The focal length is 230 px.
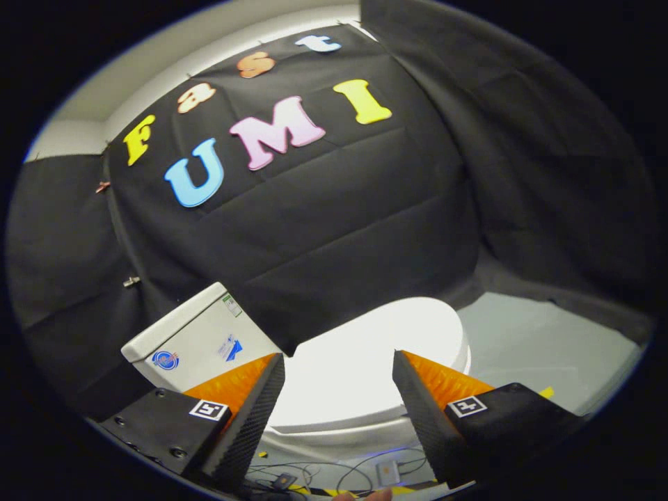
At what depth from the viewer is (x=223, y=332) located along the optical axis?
0.447 meters

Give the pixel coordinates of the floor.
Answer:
(542, 341)

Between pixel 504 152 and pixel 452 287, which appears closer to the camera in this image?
pixel 504 152

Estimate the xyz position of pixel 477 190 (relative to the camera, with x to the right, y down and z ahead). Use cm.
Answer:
(64.1, -31.9, 84.5)

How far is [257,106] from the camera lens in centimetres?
78.9

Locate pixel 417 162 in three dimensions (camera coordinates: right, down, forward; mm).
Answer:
(341, -424, 839)

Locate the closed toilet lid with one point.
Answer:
(368, 355)

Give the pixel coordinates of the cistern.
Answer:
(193, 337)

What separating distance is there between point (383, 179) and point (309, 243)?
1.348ft

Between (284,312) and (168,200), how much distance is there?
2.727ft

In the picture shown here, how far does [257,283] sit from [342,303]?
1.240 ft

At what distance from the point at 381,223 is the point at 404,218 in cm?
10.0

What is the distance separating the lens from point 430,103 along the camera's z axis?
2.555 ft

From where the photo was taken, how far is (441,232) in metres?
0.903

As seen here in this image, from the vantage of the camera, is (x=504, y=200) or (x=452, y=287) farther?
(x=452, y=287)

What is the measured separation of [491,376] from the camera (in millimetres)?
493

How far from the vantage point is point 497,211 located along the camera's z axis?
79.5 centimetres

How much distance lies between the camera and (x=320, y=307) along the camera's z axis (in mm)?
953

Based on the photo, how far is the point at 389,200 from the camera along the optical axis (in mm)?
865
